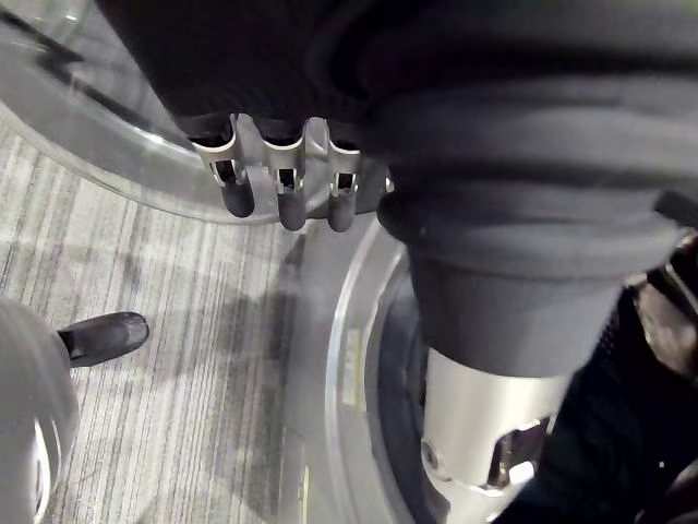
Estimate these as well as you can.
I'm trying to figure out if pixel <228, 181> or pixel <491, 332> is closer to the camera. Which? Pixel <491, 332>.
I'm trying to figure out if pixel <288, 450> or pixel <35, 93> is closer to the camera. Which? Pixel <35, 93>.
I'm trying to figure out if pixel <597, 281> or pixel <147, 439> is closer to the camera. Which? Pixel <597, 281>.
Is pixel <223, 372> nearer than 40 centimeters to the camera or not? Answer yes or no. No.
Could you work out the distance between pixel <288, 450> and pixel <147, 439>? 22.8 centimeters.
